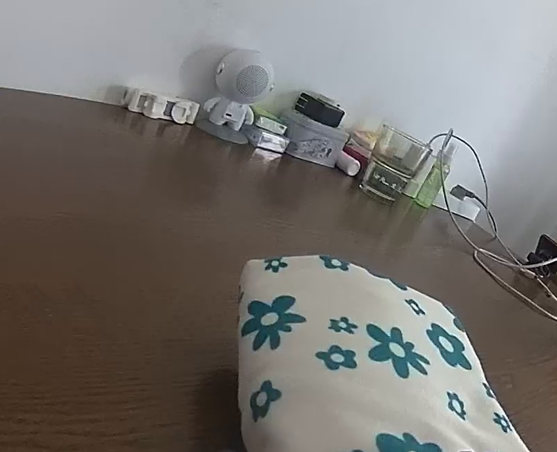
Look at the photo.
- does the camera sit more than 1000 mm from the point at [470, 297]
Answer in JSON.
- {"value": false}
- Of the two, the point at [368, 448] and the point at [542, 43], which one is farther back? Answer in JSON.
- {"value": "point at [542, 43]"}
- How do the point at [33, 183] and the point at [99, 169] compare, which is closer to the camera? Answer in JSON.
- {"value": "point at [33, 183]"}
- Check: the point at [306, 249] nearer than 600 mm to camera? Answer in JSON.
- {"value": true}
- From the viewpoint of this shot, is the point at [76, 138] under 900 mm away? Answer in JSON.
- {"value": true}
